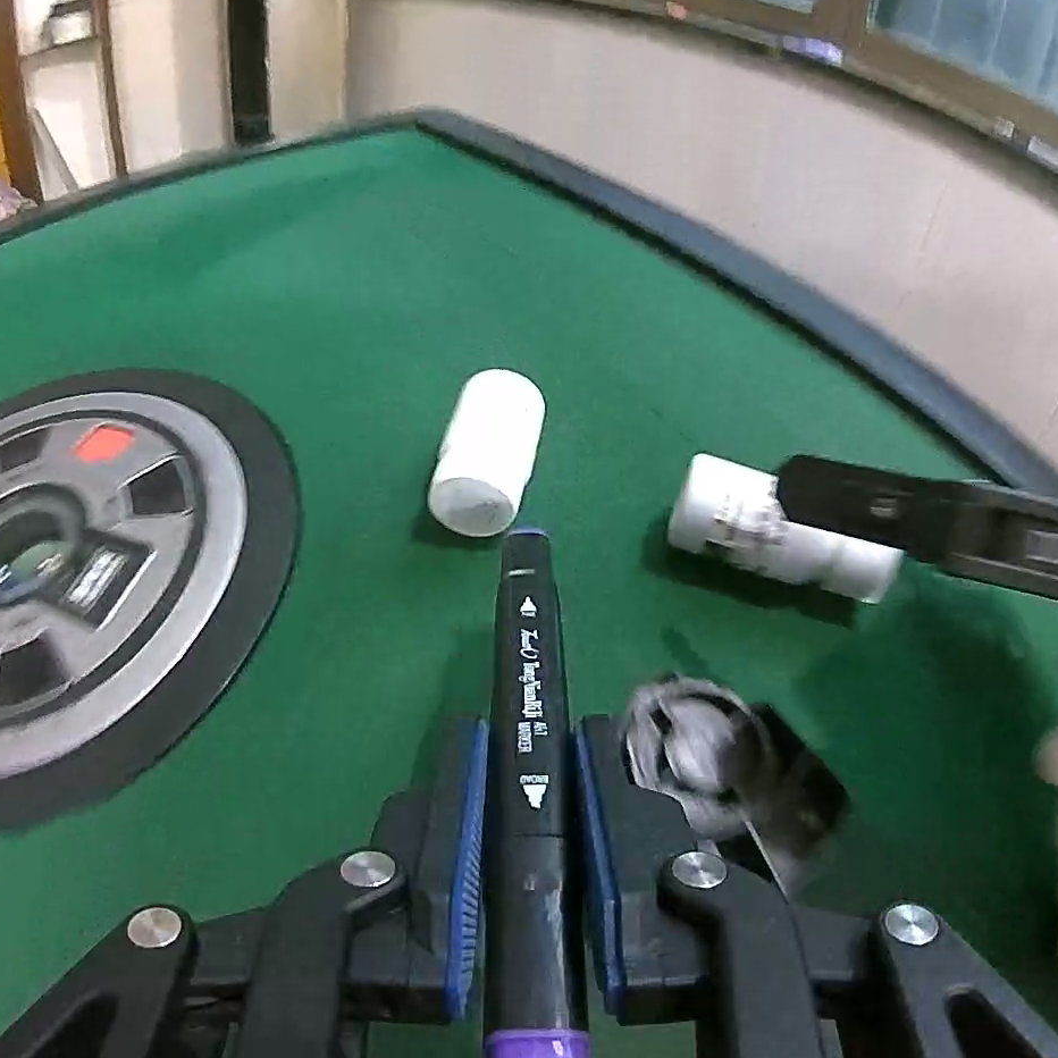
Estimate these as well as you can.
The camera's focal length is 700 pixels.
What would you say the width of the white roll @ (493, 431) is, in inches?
1.3 in
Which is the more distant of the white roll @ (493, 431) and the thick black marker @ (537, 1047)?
the white roll
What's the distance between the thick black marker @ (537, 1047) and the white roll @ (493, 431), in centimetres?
20.3 cm
